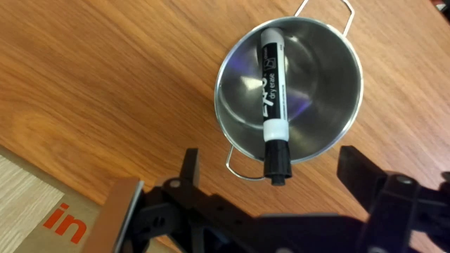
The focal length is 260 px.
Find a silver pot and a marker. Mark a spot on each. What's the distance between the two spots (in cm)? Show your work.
Silver pot: pixel (324, 69), depth ~ 21.0 cm
Marker: pixel (275, 125), depth ~ 17.6 cm
Difference across the image ~ 6.5 cm
Depth difference = 21.0 - 17.6 = 3.4 cm
Distance = sqrt(difference across the image**2 + depth difference**2) = sqrt(6.5**2 + 3.4**2) = 7.3 cm
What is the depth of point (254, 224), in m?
0.081
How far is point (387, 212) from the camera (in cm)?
8.5
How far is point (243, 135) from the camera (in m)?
0.211
